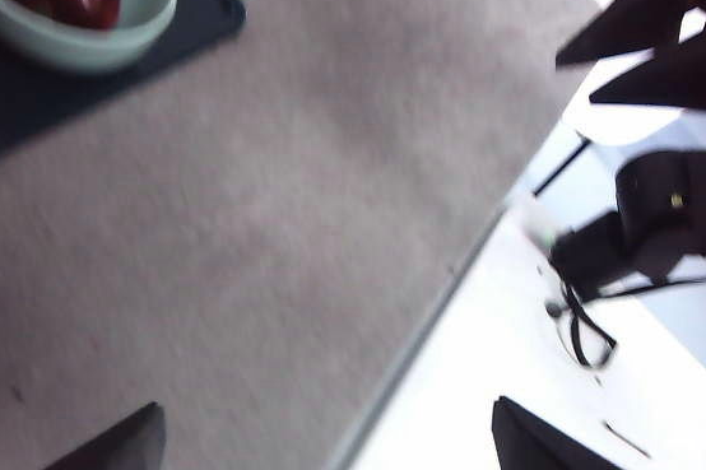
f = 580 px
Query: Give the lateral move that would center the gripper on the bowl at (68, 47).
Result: Left: 14.6 centimetres
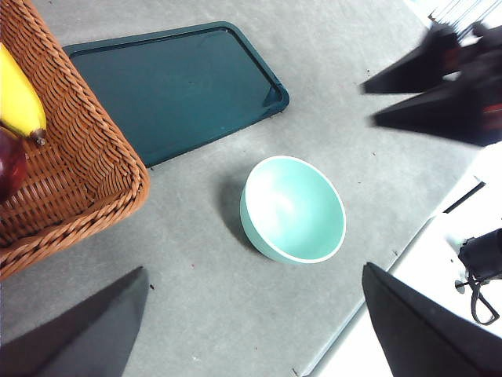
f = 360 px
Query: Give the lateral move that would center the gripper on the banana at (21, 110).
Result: Left: 19.2 centimetres
